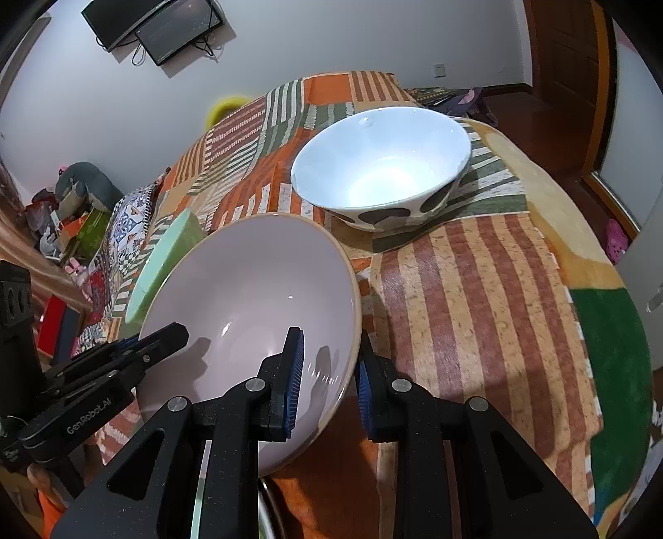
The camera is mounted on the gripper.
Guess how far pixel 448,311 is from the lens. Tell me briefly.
I'd estimate 133 mm.
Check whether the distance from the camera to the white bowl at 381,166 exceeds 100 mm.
yes
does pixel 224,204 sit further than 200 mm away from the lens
yes
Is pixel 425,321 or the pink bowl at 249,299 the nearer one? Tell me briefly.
Pixel 425,321, by the look of it.
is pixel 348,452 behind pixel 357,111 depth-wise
no
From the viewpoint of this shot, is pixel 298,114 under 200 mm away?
no
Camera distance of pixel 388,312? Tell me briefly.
Maybe 151 mm.
